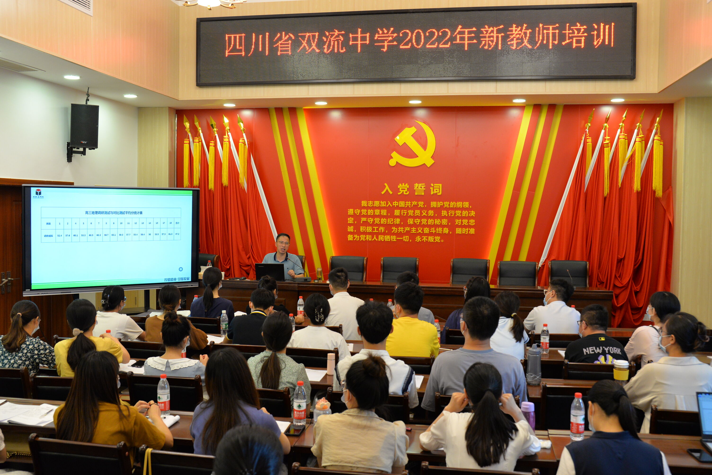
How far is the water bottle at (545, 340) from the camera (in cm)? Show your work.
Edge pixels: (544, 323), (544, 354)
Real size ≈ 24.8 cm
Apparent size = 354 − 323 = 31 px
Focal length ≈ 690 px
Distance = focal length × real size ÷ apparent size = 690 × 24.8 ÷ 31 = 552.0 cm
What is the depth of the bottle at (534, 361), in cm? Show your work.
Edge pixels: (533, 344), (533, 385)
Real size ≈ 27.1 cm
Apparent size = 385 − 344 = 41 px
Distance = focal length × real size ÷ apparent size = 690 × 27.1 ÷ 41 = 456.1 cm
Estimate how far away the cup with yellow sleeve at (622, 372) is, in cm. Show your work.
Edge pixels: (621, 359), (621, 385)
Real size ≈ 16.2 cm
Apparent size = 385 − 359 = 26 px
Distance = focal length × real size ÷ apparent size = 690 × 16.2 ÷ 26 = 429.9 cm
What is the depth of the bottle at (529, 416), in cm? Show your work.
Edge pixels: (530, 402), (532, 430)
Real size ≈ 14.2 cm
Apparent size = √((532 − 530)² + (430 − 402)²) = 28 px
Distance = focal length × real size ÷ apparent size = 690 × 14.2 ÷ 28 = 349.9 cm
